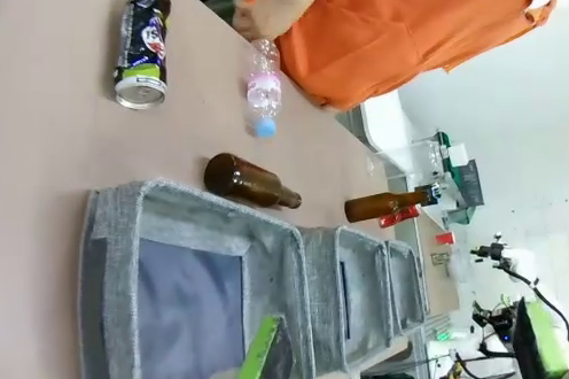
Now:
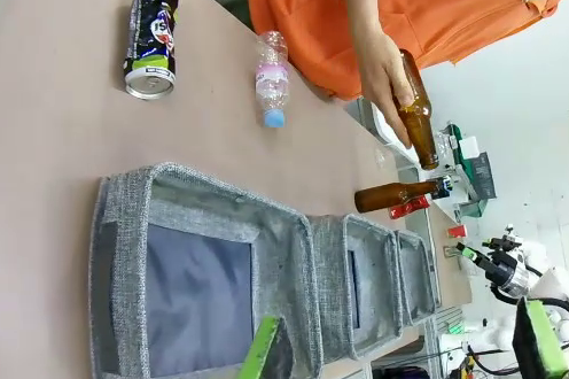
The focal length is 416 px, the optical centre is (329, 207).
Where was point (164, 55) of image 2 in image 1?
[156, 64]
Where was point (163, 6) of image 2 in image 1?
[155, 13]
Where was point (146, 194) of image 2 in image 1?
[137, 211]
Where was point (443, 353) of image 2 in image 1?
[431, 360]
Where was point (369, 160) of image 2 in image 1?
[360, 169]
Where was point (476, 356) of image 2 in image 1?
[464, 363]
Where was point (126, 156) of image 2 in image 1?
[116, 168]
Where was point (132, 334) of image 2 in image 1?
[124, 354]
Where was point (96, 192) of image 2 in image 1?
[85, 206]
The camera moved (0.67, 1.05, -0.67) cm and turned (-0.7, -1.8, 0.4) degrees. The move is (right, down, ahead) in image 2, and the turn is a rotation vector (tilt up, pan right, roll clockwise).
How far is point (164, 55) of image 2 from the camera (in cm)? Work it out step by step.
In image 1: (156, 64)
Lens distortion: too large to triangulate
Estimated depth ≈ 39.7 cm
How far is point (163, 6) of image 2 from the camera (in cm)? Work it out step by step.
In image 1: (155, 13)
Lens distortion: too large to triangulate
Estimated depth ≈ 40.4 cm
